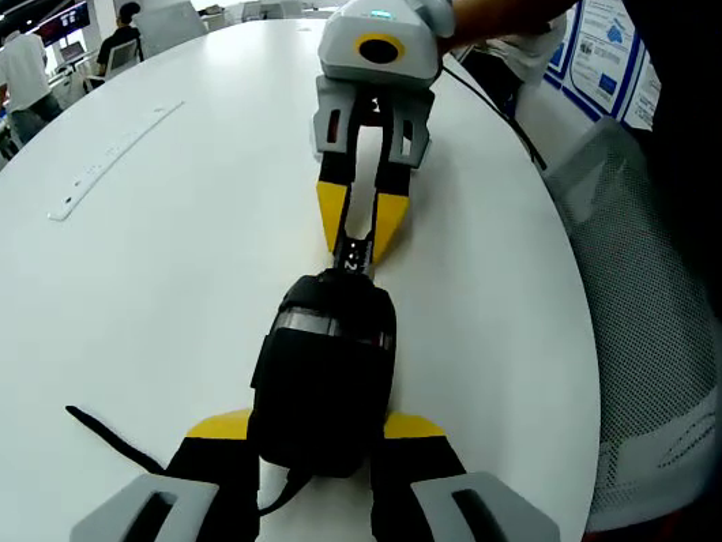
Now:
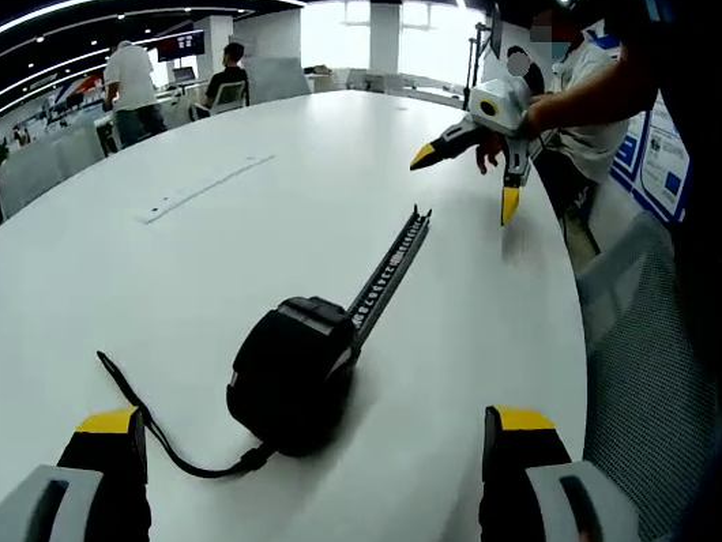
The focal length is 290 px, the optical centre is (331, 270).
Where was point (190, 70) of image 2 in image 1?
[77, 45]
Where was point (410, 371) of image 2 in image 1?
[418, 314]
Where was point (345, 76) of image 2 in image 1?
[239, 11]
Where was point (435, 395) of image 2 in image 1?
[451, 335]
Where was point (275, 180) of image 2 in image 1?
[193, 127]
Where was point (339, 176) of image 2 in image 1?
[264, 107]
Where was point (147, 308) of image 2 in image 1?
[94, 329]
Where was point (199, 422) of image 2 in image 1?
hidden
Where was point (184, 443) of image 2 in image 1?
hidden
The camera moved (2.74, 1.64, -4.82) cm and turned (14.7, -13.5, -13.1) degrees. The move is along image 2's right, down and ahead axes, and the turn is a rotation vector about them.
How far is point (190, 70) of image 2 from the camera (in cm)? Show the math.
Match in image 1: (77, 45)
Lens distortion: too large to triangulate
Depth ≈ 354.5 cm
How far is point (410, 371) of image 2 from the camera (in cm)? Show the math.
Match in image 1: (418, 314)
Lens distortion: small
Corrected for the turn = (418, 314) rotated by (-14.7, 13.5, 13.1) degrees = (487, 437)
Parallax in x = 487 − 410 = 77 px
Pixels from centre = 487 − 331 = 156 px
Depth = (focal length × move right − pixels from centre × move ahead) / parallax = (290 × 2.74 − 156 × (-4.82)) / 77 = (794.6 − (-751.92)) / 77 = 1546.52 / 77 = 20.1 cm
